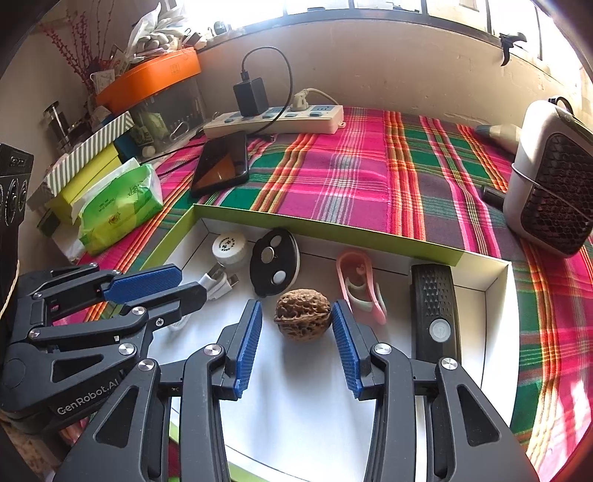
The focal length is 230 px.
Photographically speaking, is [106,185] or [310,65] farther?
[310,65]

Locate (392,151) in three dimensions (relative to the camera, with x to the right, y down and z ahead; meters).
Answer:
(0.123, -0.122, 0.250)

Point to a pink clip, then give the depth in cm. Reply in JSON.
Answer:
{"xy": [361, 286], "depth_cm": 13.0}

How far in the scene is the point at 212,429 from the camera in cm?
4.3

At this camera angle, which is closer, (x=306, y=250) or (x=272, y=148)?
(x=306, y=250)

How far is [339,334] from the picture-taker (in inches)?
3.97

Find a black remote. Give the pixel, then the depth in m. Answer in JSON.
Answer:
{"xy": [436, 308], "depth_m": 0.103}

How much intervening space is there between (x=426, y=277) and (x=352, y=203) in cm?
10.3

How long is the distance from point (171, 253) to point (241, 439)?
0.145 m

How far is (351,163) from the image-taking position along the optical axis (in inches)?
9.36

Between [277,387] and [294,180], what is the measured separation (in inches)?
7.70

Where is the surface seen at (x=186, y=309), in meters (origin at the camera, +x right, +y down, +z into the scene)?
(-0.065, 0.036, 0.123)

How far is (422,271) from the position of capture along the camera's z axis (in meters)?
0.118

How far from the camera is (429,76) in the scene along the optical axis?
0.926 feet

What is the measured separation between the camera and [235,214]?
16.6cm

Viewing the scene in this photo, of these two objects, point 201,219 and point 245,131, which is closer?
point 201,219

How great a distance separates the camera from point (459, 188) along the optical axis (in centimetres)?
18.7

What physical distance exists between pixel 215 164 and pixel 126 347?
26.0cm

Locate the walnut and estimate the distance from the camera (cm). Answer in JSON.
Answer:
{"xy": [302, 314], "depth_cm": 11.5}

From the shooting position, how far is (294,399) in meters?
0.107
